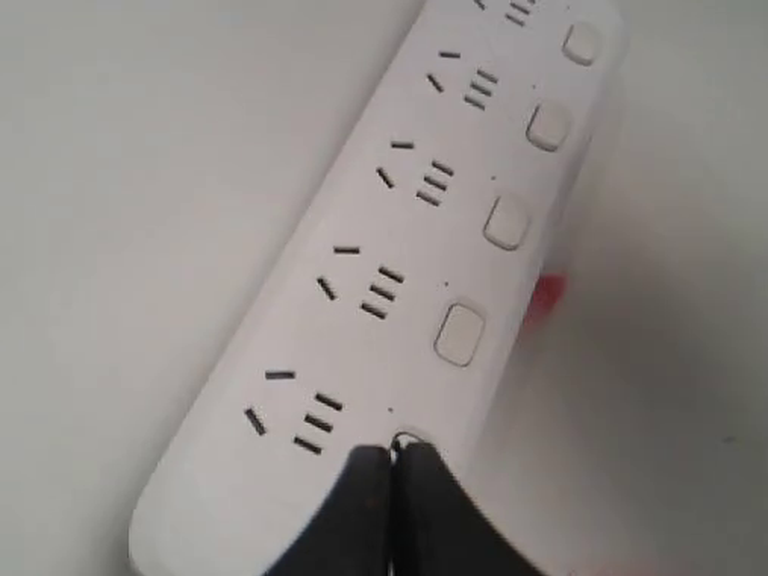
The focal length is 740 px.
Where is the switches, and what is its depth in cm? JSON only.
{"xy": [462, 335], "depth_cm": 22.7}
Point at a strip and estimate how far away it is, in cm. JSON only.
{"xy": [300, 325], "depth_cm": 21.5}
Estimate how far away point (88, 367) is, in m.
0.228
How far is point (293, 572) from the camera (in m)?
0.078
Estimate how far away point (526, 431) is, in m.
0.252
